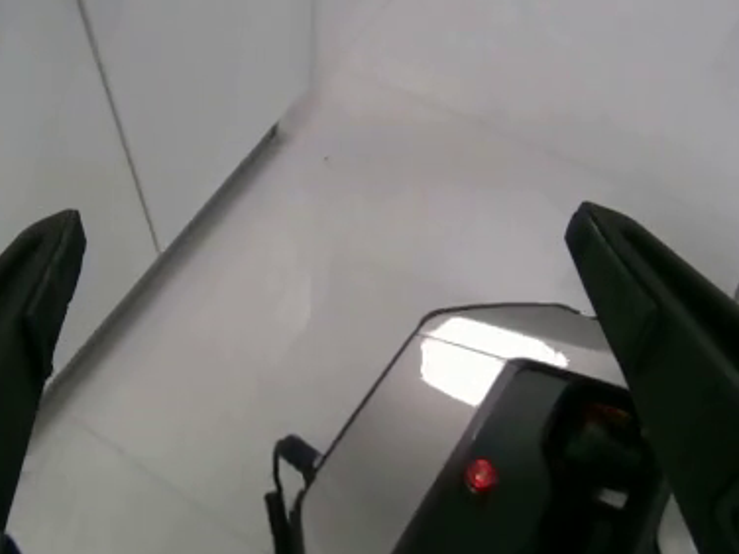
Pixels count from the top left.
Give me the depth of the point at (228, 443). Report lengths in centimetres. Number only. 81.6
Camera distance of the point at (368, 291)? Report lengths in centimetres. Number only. 95.8
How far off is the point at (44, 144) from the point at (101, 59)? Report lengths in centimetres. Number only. 9.7
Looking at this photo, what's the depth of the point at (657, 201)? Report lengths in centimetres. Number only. 108.8
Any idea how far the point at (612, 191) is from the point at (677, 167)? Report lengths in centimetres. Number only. 12.7
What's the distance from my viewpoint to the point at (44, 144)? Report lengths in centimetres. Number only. 55.1
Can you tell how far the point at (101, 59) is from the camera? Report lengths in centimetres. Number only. 57.4
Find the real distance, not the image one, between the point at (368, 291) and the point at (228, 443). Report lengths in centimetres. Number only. 29.7
